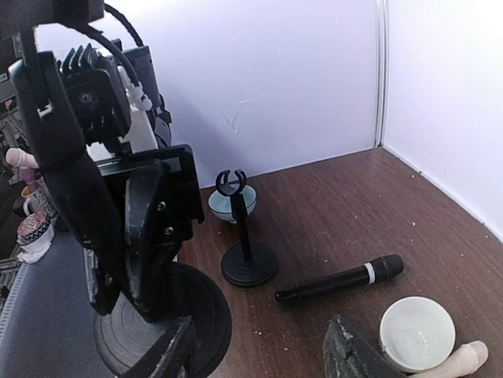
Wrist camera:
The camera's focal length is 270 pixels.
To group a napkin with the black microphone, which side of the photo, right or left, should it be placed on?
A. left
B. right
B
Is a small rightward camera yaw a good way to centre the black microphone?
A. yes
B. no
A
